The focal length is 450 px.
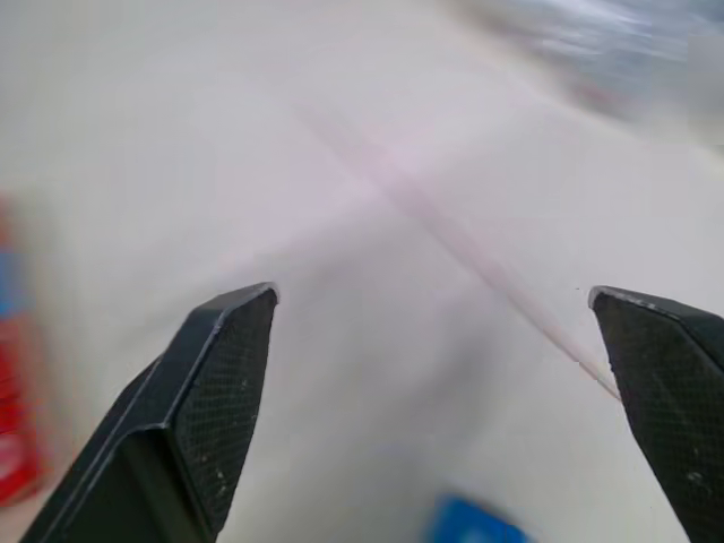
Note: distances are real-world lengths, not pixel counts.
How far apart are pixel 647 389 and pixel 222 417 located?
7.5 centimetres

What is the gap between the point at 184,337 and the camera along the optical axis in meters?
0.069

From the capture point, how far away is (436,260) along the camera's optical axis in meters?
0.199

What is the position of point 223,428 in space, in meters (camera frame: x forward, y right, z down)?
(0.070, -0.021, 0.025)

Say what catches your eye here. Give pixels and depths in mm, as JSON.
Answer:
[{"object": "blue block", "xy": [472, 523], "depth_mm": 128}]

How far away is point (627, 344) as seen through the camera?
0.087 metres

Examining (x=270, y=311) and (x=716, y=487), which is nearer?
(x=716, y=487)

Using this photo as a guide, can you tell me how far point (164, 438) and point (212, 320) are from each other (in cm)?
2.1

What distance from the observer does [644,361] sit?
3.20 inches

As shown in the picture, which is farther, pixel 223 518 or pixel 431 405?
pixel 431 405

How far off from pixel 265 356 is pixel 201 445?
29 millimetres

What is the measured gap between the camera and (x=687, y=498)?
0.070 m

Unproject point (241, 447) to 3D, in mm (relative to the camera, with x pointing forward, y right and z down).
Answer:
(77, -20, 31)

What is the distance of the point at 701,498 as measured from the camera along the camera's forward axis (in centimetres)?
6.7

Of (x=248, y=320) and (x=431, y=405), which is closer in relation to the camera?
(x=248, y=320)

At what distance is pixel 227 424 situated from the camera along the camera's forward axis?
0.237 feet

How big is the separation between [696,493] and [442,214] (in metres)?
0.161

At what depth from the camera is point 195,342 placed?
6.8 centimetres
